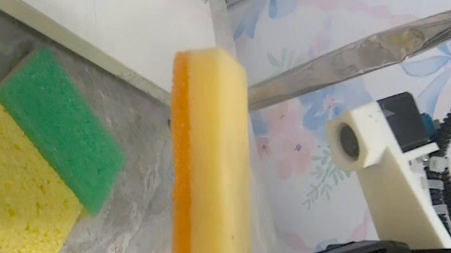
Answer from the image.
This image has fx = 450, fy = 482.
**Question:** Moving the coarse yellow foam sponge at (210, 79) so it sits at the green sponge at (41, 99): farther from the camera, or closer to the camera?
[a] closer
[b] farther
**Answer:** [b] farther

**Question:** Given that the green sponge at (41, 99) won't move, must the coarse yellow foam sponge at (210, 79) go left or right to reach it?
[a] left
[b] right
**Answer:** [a] left

